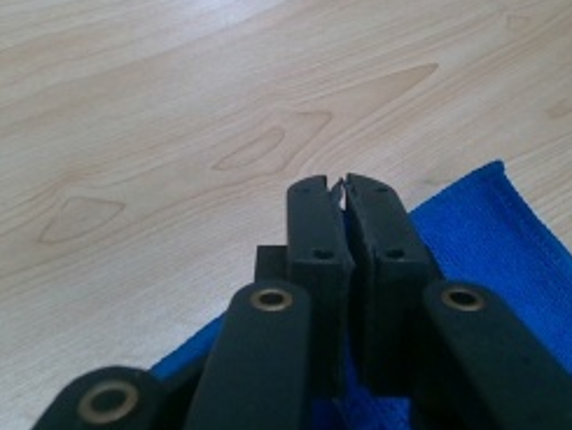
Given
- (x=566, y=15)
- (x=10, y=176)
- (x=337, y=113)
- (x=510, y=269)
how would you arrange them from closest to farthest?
(x=10, y=176), (x=510, y=269), (x=337, y=113), (x=566, y=15)

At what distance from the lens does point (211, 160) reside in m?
0.205

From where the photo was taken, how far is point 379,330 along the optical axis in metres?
0.082

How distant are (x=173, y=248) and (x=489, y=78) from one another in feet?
0.610

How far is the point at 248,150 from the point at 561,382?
16.6cm

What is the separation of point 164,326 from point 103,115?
0.090 meters

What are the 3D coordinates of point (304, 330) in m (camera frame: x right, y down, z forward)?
(0.002, 0.015, 0.068)

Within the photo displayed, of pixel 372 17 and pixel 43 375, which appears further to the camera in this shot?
pixel 372 17

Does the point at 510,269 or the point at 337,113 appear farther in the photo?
the point at 337,113

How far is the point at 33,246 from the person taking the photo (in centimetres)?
17.4

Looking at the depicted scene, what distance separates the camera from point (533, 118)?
25.5 centimetres

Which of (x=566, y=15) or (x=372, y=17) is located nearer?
(x=372, y=17)

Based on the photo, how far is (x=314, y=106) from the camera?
228 mm

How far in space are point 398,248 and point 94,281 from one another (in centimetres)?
12.4

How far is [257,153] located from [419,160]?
0.240 feet

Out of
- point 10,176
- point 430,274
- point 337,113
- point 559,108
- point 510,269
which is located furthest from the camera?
point 559,108

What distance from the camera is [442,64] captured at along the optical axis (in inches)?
10.21

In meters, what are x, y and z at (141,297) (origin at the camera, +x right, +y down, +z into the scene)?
(-0.049, 0.028, 0.174)

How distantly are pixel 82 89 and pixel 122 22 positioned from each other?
44mm

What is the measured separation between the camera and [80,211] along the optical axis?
0.183 m

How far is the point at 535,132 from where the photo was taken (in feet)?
0.820

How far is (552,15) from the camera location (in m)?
0.300

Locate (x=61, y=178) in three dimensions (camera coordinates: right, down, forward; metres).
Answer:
(-0.083, -0.014, 0.188)
